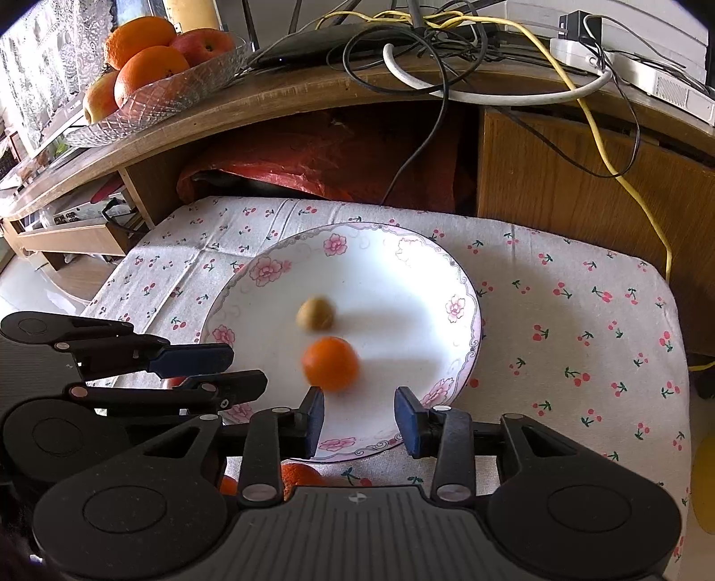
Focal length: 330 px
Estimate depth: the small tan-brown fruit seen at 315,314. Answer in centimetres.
22.7 centimetres.
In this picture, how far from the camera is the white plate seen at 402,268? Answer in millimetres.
244 millimetres.
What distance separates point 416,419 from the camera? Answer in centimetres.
10.0 centimetres.
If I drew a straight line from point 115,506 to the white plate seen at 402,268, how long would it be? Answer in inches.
9.0 inches.
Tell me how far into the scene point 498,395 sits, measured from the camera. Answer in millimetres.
185 millimetres.
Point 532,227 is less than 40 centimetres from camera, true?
Yes.
